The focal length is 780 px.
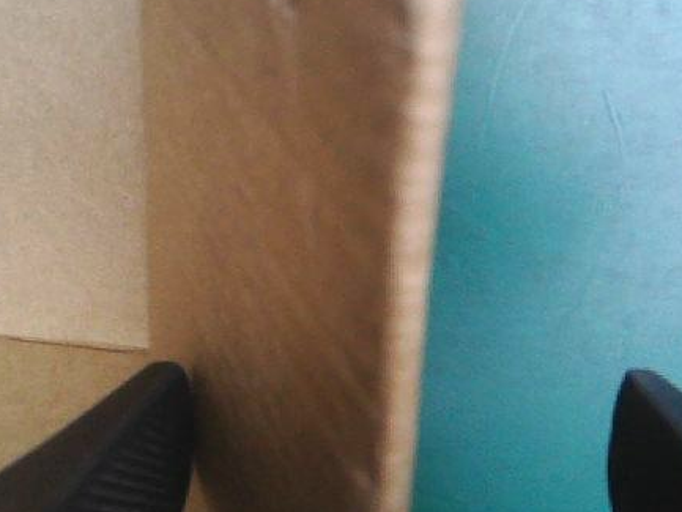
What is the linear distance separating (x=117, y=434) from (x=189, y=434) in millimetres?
28

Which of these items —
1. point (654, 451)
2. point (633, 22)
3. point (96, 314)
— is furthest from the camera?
point (96, 314)

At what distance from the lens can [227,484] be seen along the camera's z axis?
12.8 centimetres

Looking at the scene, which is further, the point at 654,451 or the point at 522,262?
the point at 522,262

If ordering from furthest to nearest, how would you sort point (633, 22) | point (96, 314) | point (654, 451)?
point (96, 314), point (633, 22), point (654, 451)

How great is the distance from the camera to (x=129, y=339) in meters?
0.188

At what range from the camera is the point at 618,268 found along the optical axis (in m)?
0.173

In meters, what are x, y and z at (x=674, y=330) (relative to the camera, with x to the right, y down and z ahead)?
(0.077, 0.017, 0.176)

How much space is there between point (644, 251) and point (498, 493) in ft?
0.231

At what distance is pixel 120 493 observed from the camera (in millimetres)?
98

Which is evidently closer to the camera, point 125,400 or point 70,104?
point 125,400

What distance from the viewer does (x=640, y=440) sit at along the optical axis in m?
0.108

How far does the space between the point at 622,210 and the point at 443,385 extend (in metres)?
0.058

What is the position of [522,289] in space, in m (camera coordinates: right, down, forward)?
(0.042, 0.008, 0.177)

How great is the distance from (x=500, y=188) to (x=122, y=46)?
0.284ft

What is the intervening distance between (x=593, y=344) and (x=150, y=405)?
0.111 m

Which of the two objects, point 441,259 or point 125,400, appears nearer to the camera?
point 125,400

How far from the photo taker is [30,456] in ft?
0.308

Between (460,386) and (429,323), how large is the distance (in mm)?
18

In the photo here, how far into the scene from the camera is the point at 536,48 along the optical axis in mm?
159

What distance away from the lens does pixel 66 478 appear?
0.088 m

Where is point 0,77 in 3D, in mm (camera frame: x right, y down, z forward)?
(-73, -38, 172)

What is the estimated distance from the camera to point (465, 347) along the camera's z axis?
183 mm
